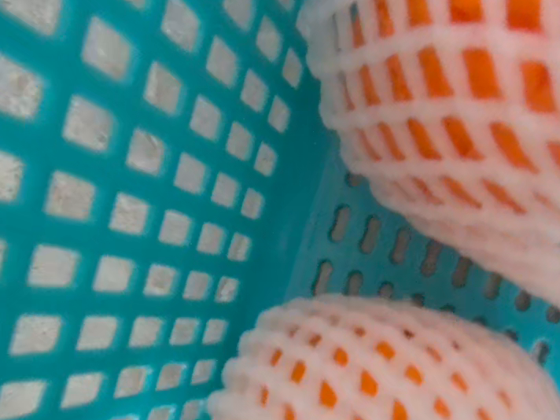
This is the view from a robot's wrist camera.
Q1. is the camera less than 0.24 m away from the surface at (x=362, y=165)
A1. yep

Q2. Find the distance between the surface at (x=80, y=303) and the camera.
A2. 92 mm

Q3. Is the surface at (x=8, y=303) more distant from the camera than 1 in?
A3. yep

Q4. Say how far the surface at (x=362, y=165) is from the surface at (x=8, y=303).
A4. 66 mm

